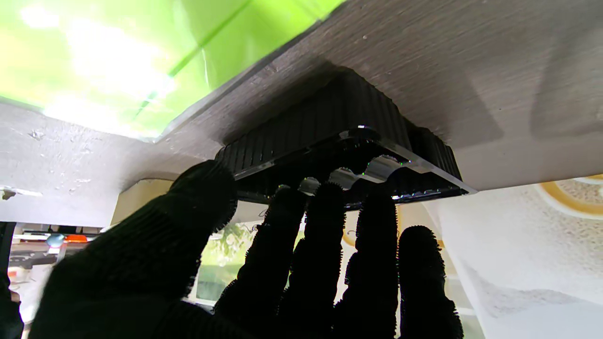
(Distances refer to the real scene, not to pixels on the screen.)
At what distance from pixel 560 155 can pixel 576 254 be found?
0.437 ft

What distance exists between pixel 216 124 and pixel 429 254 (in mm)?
140

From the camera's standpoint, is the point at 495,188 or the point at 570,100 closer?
the point at 570,100

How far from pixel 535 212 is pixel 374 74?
316 millimetres

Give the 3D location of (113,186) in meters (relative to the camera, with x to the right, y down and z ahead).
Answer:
(-0.232, 0.008, 0.328)

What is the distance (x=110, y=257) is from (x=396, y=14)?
0.356 ft

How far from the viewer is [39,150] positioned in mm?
218

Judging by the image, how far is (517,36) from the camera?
94 millimetres

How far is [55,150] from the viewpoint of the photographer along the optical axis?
0.22 metres

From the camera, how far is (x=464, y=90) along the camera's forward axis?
0.416ft

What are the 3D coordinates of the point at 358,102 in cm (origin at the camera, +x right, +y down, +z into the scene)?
(2.7, -3.2, 10.7)

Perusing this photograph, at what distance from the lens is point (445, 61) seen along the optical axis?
0.11m

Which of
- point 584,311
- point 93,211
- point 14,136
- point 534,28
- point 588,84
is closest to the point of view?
point 534,28

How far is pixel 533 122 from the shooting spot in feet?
0.51

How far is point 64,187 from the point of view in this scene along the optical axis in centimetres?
33.7

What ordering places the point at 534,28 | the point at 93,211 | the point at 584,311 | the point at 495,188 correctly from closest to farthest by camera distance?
the point at 534,28, the point at 584,311, the point at 495,188, the point at 93,211

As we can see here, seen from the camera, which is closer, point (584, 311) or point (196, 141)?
point (196, 141)

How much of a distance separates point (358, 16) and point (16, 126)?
230 mm

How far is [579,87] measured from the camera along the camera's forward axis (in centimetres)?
12.2

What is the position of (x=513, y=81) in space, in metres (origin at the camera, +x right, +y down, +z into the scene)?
(0.102, -0.046, 0.119)

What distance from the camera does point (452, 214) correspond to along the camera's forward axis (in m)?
0.35

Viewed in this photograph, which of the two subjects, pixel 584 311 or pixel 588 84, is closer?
pixel 588 84

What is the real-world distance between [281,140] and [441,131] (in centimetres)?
11.1
